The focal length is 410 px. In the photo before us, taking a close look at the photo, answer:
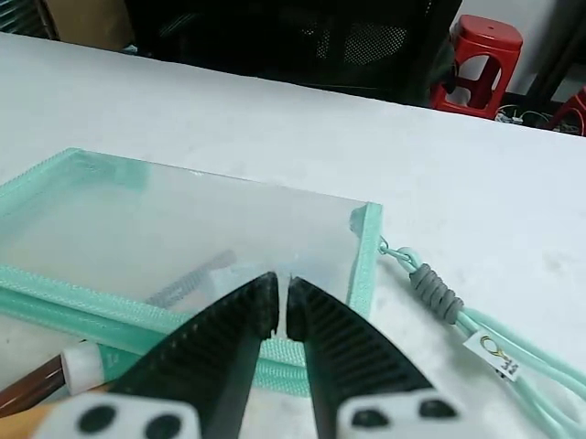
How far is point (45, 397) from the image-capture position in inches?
6.97

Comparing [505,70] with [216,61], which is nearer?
[216,61]

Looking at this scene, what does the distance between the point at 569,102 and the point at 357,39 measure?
3.411 feet

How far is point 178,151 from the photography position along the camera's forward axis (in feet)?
1.11

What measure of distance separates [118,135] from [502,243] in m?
0.32

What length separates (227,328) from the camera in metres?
0.11

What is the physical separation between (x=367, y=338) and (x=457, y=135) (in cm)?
36.4

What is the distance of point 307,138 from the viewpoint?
14.89 inches

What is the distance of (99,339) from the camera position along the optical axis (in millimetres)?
176

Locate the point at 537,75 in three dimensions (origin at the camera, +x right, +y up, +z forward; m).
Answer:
(0.899, 0.551, 1.579)

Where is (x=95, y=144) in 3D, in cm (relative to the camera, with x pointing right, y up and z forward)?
(-16.4, 6.0, 33.0)

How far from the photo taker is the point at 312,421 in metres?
0.20

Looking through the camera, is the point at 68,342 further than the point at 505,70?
No

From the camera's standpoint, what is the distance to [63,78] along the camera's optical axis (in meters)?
0.39

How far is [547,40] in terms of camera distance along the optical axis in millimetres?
1499

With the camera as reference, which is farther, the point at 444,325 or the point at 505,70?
the point at 505,70

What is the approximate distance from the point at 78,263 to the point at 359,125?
276 mm

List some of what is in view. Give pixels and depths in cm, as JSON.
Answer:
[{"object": "small white tag", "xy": [494, 354], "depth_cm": 22.0}, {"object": "pouch", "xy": [184, 228], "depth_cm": 27.8}]
